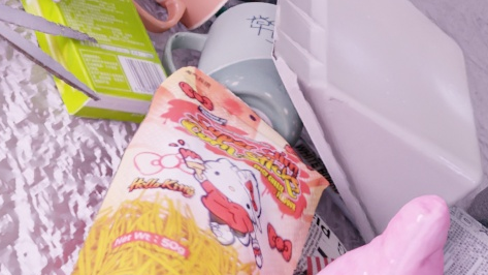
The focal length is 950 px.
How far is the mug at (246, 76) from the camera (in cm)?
68.4
